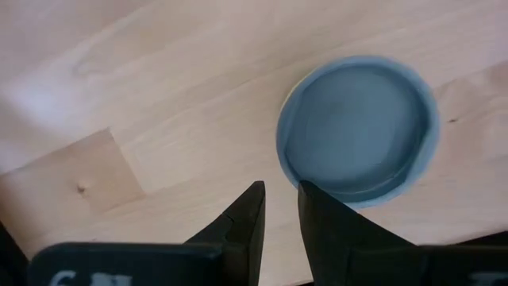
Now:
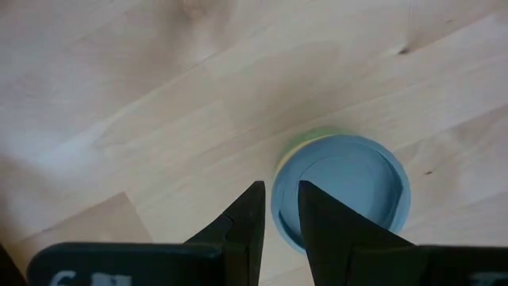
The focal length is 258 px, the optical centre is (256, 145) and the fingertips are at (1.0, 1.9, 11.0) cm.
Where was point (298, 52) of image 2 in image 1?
out of view
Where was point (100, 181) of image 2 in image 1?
[81, 114]
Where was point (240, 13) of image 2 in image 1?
out of view
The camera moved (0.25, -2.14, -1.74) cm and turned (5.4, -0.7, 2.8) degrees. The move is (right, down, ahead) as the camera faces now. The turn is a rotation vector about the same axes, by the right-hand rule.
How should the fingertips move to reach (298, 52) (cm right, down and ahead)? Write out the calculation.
Match in image 1: out of view, so can't triangulate
Estimated depth ≈ 13.9 cm
Right of the camera = (x - centre x) · depth / focal length = (298 - 256) · 13.9 / 258 = 2.3 cm
Down from the camera = (y - centre y) · depth / focal length = (52 - 145) · 13.9 / 258 = -5.0 cm
Offset = (right, down, depth) - fingertips = (2.3, -5.0, 13.9) - (1.0, 1.9, 11.0) = (1.3, -6.9, 2.9) cm
Would the fingertips close on that exact spot? no
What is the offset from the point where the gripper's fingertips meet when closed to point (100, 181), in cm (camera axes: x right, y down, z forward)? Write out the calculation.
Match in image 1: (81, 114)
Lens distortion: small
With the camera's turn undone = (81, 114) rotated by (-5.4, 0.7, -2.8) degrees = (86, 147)
Disparity in y = 147 - 181 = -34 px
Pixels from centre = 147 - 145 = 2 px
Depth = (focal length · move down - pixels from centre · move ahead) / disparity = (258 · (-2.14) - 2 · (-1.74)) / (-34) = (-552.12 - (-3.48)) / (-34) = -548.64 / (-34) = 16.1 cm
Right of the camera = (x - centre x) · depth / focal length = (100 - 256) · 16.1 / 258 = -9.7 cm
Down from the camera = (y - centre y) · depth / focal length = (181 - 145) · 16.1 / 258 = 2.2 cm
Offset = (right, down, depth) - fingertips = (-9.7, 2.2, 16.1) - (1.0, 1.9, 11.0) = (-10.7, 0.3, 5.1) cm
Would the fingertips close on that exact spot? no
